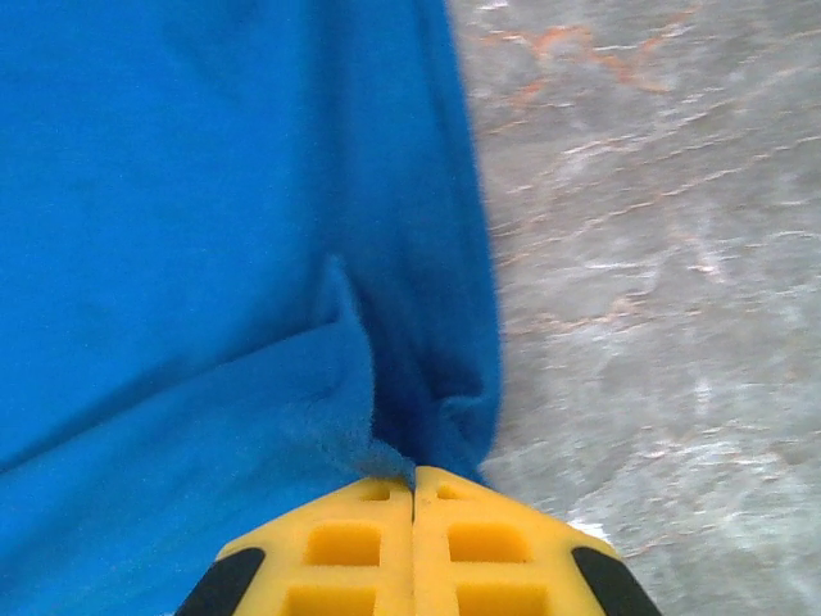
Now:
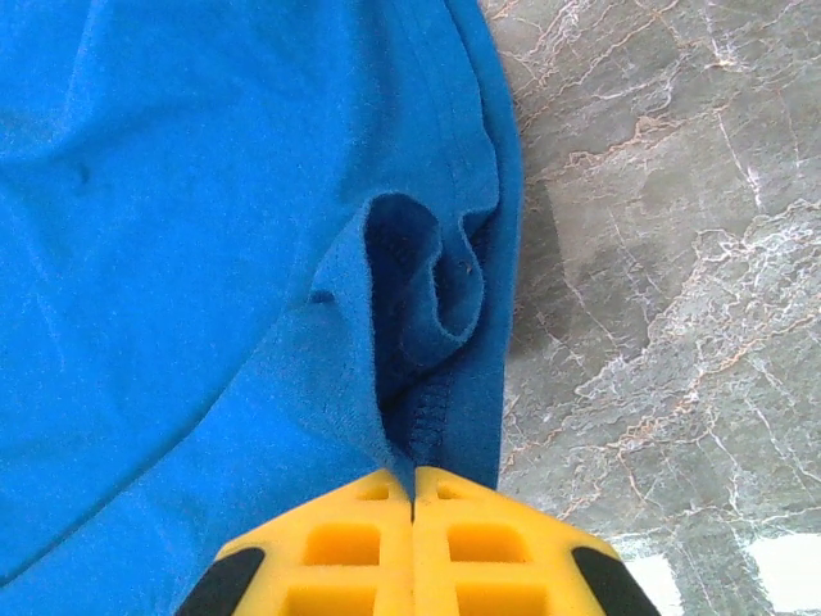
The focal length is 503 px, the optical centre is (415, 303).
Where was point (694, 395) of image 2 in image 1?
hidden
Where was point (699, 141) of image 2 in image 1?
[666, 339]
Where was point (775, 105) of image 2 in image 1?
[739, 326]
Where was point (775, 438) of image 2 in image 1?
out of view
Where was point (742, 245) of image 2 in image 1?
[676, 448]
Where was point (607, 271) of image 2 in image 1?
[548, 442]
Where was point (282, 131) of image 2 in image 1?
[193, 177]
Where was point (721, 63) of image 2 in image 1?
[706, 268]
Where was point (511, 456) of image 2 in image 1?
hidden
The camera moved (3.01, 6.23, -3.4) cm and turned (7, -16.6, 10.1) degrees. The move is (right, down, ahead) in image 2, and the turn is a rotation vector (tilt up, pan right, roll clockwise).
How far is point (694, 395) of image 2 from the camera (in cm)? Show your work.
Match in image 1: hidden, so can't triangulate
Estimated depth ≈ 16.2 cm
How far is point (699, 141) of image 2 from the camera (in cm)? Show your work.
Match in image 1: (666, 339)
Lens distortion: small
Without the rotation = (666, 339) rotated by (-7, 16.6, -10.1) degrees = (900, 346)
Disparity in y = 346 − 141 = 205 px
Pixels from centre = 346 − 303 = 43 px
Depth = (focal length × move down − pixels from centre × move ahead) / disparity = (503 × 6.23 − 43 × (-3.4)) / 205 = (3133.69 − (-146.2)) / 205 = 3279.89 / 205 = 16.0 cm
